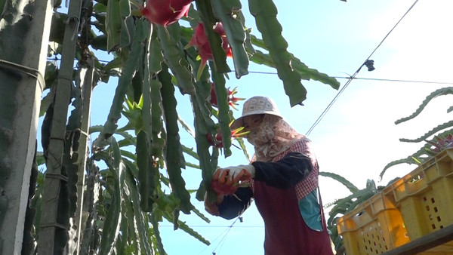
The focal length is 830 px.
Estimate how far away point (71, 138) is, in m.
3.55
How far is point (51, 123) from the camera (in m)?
3.51
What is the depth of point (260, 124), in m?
4.46
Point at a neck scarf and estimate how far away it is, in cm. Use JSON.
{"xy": [272, 138], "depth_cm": 444.1}
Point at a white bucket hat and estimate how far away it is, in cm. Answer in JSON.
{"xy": [257, 108], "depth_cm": 442.4}
